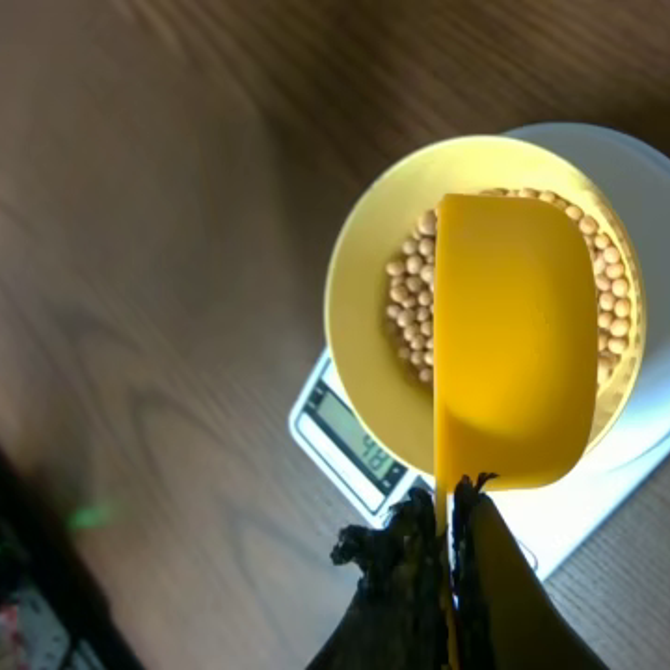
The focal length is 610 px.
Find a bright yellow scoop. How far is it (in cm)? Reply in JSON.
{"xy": [514, 285], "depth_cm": 11.5}
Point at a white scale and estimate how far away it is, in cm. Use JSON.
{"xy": [555, 512], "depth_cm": 25.6}
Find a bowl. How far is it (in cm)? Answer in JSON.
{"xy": [477, 164], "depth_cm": 21.3}
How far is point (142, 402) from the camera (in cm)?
41.6
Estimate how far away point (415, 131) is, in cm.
30.3
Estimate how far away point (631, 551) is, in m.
0.265
